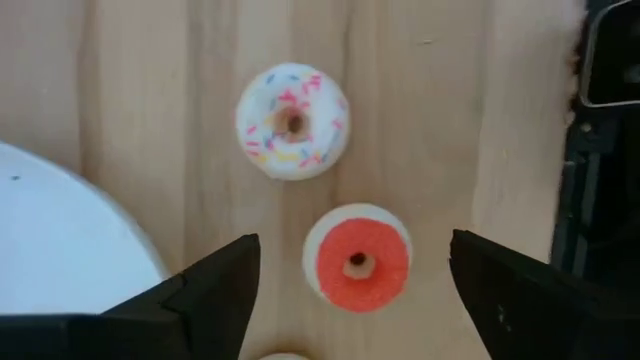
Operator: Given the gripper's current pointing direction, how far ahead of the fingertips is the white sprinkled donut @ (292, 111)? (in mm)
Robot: 44 millimetres.
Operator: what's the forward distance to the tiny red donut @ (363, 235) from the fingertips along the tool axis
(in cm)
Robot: 3.0 centimetres.
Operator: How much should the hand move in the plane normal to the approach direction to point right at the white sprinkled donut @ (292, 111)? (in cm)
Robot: Left 2.3 centimetres and up 3.7 centimetres.
